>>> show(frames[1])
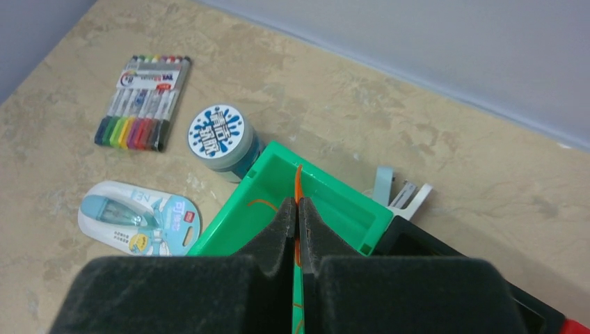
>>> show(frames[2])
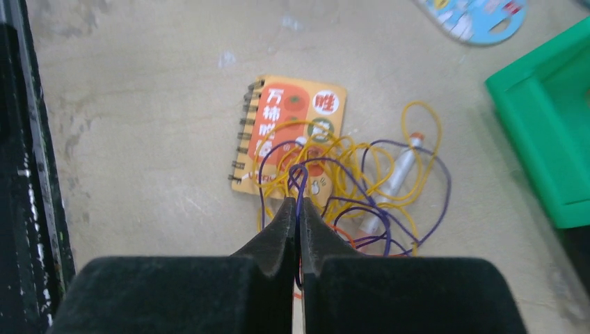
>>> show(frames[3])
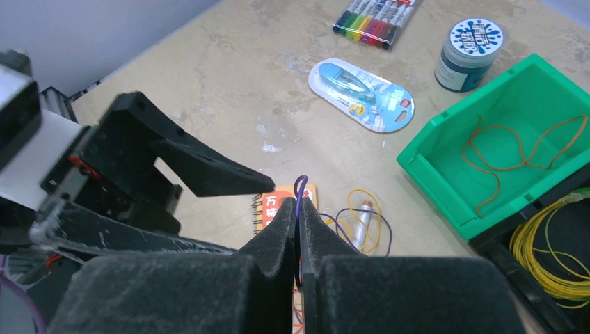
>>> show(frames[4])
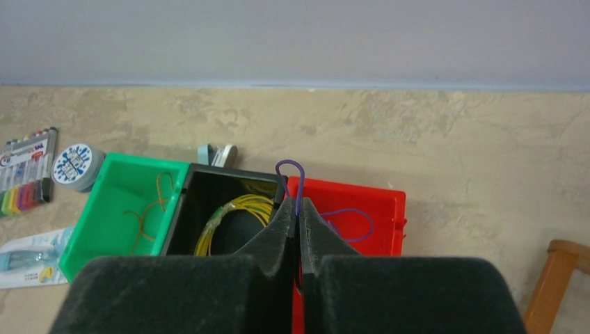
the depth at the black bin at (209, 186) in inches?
14.7
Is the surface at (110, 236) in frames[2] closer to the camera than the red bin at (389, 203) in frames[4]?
Yes
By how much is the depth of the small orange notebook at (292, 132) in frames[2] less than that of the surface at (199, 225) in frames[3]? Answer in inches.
6.6
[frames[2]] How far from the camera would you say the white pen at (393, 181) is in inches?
9.6
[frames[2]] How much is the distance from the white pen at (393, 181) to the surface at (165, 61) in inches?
9.4
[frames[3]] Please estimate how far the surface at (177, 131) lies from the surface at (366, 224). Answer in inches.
9.8
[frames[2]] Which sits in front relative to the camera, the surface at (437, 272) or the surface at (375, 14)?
surface at (437, 272)
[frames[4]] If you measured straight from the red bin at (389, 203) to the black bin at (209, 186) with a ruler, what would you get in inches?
8.5
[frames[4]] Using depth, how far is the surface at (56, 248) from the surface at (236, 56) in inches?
15.0
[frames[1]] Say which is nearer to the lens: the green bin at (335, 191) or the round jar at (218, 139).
green bin
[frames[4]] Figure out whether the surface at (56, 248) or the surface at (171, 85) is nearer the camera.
surface at (56, 248)
